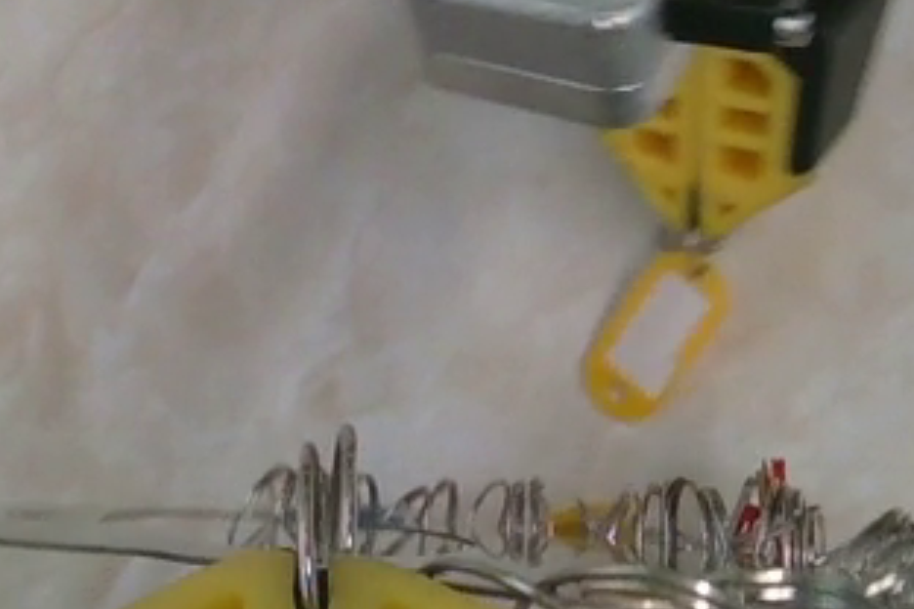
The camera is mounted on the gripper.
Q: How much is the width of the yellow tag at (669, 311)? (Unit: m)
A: 0.023 metres
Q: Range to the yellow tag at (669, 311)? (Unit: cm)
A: 28.9 centimetres
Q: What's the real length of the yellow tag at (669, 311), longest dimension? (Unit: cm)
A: 4.6 centimetres
